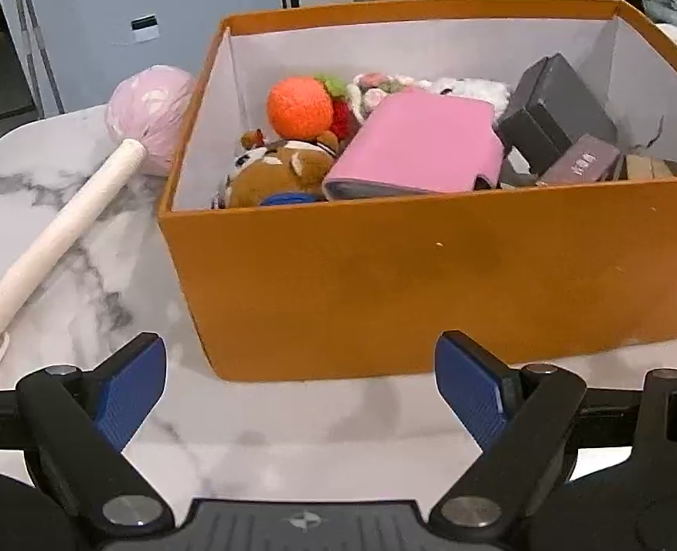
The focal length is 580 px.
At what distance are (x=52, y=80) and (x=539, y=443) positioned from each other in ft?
6.23

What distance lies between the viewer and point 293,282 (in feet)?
0.79

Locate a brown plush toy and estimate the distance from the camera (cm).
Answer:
[277, 179], 28.8 cm

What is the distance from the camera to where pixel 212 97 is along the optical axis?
0.31 metres

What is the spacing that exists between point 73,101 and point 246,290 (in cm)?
186.2

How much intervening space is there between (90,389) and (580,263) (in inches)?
8.08

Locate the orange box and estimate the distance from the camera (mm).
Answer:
[459, 275], 238 mm

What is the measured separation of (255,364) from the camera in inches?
11.27

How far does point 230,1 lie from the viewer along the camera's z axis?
66.96 inches

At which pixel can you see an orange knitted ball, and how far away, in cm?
[301,105], 32.5 cm

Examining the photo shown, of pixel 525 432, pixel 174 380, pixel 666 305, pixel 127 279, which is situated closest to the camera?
pixel 525 432

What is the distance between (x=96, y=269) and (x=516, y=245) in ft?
0.89

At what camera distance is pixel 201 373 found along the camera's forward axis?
30.4cm

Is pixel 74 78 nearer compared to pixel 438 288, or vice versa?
pixel 438 288

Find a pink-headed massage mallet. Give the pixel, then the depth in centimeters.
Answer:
[57, 244], 33.8 centimeters

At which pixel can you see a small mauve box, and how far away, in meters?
(583,161), 0.264 meters

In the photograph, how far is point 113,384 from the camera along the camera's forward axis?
10.8 cm

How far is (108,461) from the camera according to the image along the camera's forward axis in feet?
0.23

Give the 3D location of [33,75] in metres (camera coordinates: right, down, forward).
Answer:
(-0.935, -0.593, 1.510)

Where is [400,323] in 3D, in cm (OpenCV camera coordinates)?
(2.8, 2.2, 26.0)

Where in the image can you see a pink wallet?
(416,144)

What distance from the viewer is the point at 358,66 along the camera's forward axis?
383mm

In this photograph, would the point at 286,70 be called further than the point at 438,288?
Yes
